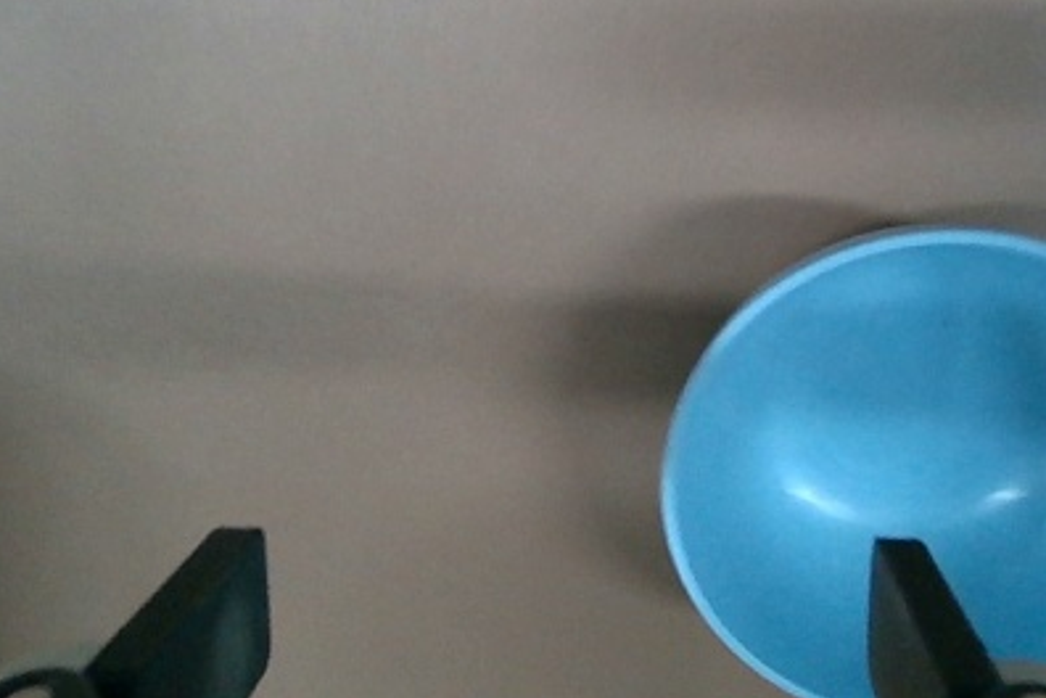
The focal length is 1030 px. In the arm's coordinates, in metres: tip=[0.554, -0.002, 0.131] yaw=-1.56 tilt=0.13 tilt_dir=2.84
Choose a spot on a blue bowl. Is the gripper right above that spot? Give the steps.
Blue bowl: at (957, 389)
Spot straight below the gripper: (616, 319)
Gap right in the image ≈ 0.098 m
Gap up in the image ≈ -0.020 m
Image right, in the arm's axes = (cos(yaw), sin(yaw)) = (cos(-1.56), sin(-1.56)) = (0.011, -1.000)
Image up, in the arm's axes = (-sin(yaw), cos(yaw)) = (1.000, 0.011)
Move = gap right · image right + gap up · image up = 0.098 · (0.011, -1.000) + (-0.020) · (1.000, 0.011) = (-0.019, -0.098) m
Goal = tip + move = (0.554, -0.002) + (-0.019, -0.098) = (0.535, -0.100) m
Distance to move = √((-0.019)² + (-0.098)²) = 0.100 m
Lined up (within 0.02 m)? 0.100 ≥ 0.02, so no
